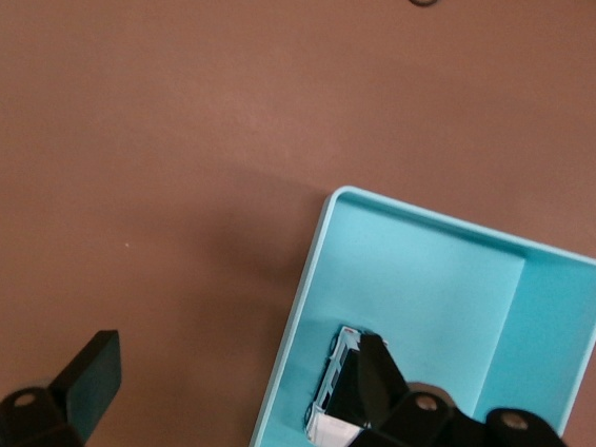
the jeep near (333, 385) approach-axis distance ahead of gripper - 8.2 in.
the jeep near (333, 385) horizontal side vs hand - Right.
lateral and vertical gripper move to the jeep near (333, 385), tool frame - Right: 2.9 in / down: 5.8 in.
